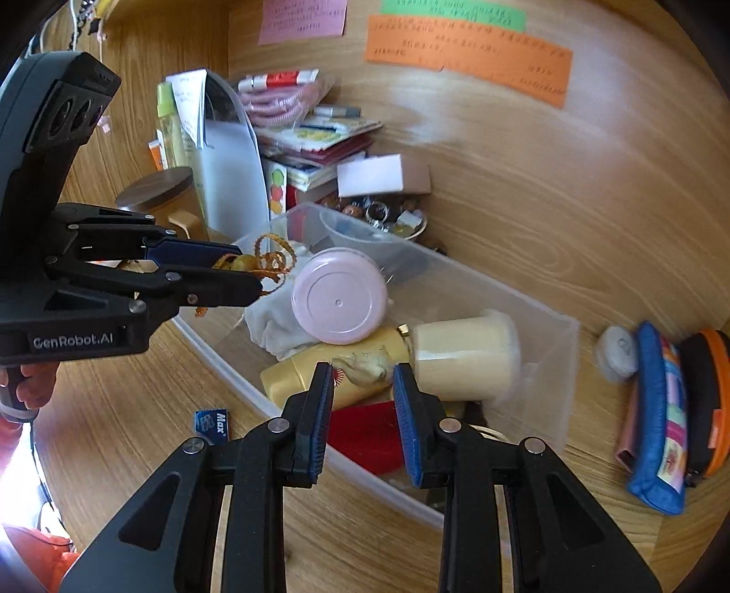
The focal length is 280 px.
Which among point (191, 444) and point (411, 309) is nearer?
point (191, 444)

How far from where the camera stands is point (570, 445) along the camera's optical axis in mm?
167

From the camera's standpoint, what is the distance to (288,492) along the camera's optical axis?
148 mm

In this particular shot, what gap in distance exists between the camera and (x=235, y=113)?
0.19 m

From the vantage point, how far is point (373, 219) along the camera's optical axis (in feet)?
0.85

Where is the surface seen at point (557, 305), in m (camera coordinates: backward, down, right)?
(-0.267, 0.002, 0.228)

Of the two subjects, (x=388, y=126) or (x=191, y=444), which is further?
(x=388, y=126)

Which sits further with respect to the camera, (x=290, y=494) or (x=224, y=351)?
(x=224, y=351)

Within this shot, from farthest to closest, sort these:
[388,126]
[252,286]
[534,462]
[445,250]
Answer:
[445,250] > [388,126] > [252,286] > [534,462]

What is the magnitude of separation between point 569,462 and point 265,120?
41.8cm

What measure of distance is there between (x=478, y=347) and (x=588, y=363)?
0.621 ft

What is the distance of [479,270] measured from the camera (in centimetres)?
30.6

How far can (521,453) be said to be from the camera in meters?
0.06

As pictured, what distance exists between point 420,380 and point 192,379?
17.8 centimetres

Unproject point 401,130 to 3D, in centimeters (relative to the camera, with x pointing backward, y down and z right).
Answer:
(-26.0, -18.6, 4.4)

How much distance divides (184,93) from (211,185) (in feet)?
0.44

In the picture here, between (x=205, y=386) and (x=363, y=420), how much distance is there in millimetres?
129

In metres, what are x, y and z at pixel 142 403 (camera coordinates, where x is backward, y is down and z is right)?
(-0.171, 0.084, -0.181)

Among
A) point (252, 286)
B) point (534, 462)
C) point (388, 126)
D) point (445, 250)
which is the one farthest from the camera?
point (445, 250)

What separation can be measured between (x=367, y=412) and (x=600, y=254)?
0.892ft

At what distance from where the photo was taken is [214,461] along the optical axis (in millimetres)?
63

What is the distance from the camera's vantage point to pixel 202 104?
0.15 meters

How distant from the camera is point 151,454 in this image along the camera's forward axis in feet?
0.48
